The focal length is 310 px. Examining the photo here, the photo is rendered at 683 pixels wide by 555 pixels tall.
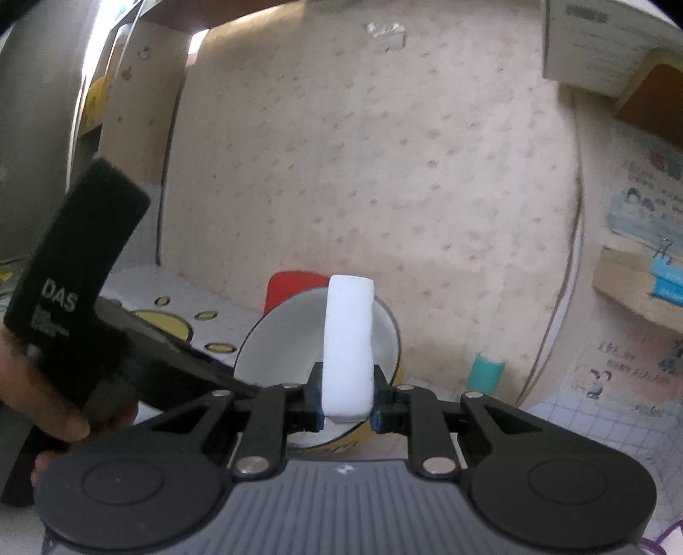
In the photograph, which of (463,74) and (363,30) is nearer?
(463,74)

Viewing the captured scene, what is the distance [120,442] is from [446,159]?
291mm

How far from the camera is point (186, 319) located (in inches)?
13.42

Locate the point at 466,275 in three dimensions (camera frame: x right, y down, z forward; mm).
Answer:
(108, -17, 268)

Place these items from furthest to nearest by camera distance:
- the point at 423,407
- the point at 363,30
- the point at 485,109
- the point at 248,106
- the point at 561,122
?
the point at 248,106, the point at 363,30, the point at 485,109, the point at 561,122, the point at 423,407

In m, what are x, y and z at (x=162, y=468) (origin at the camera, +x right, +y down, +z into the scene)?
(-0.035, 0.034, 0.047)

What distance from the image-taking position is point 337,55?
0.281 metres

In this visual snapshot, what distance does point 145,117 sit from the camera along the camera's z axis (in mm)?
402

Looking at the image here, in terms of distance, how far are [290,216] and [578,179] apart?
29.8 centimetres

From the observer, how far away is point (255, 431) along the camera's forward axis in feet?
0.219

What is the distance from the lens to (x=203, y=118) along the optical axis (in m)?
0.402

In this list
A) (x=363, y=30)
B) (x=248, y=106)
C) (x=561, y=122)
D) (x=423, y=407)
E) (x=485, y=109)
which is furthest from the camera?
(x=248, y=106)

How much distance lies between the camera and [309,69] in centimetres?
30.0

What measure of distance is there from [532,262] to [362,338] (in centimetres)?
20.2

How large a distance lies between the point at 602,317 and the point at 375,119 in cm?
27.5

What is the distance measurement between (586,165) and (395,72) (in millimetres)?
199

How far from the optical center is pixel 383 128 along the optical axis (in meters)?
0.276

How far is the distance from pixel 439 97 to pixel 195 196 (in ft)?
1.225

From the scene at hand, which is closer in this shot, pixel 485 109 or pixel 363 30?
pixel 485 109

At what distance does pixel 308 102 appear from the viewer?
30.9cm

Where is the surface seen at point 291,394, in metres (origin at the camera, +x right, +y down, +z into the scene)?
(-0.016, 0.031, 0.094)

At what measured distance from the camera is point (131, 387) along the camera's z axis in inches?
3.68
